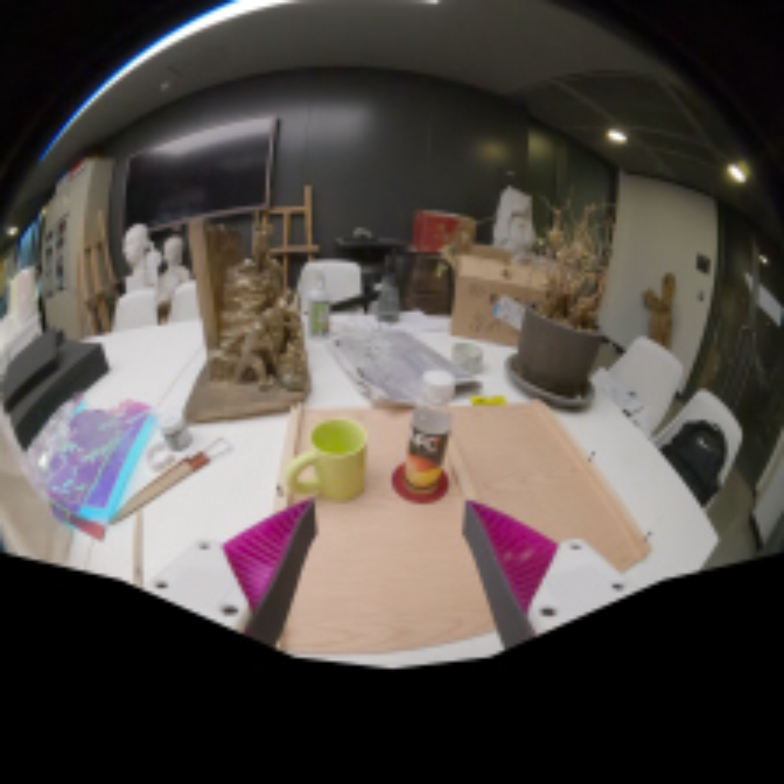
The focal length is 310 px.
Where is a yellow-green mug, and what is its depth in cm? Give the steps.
Position in the image: (348, 470)
Edges: (295, 460), (365, 460)
Size in pixels = 365 - 295 = 70 px
Physical size ~ 9.1 cm
Distance = focal length * physical size / size in pixels = 310 * 9.1 / 70 = 40.3 cm
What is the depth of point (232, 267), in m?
0.66
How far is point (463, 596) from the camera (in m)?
0.30
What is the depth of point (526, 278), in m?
0.89
